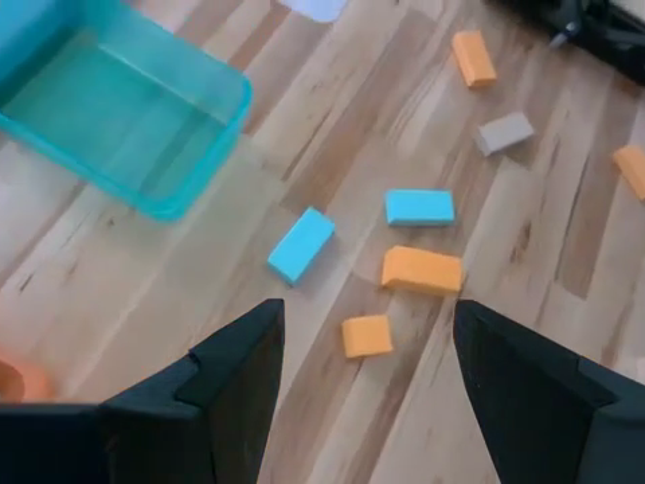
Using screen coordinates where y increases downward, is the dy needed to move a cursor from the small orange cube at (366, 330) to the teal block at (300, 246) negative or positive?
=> Negative.
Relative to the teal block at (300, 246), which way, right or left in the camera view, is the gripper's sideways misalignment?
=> Right.
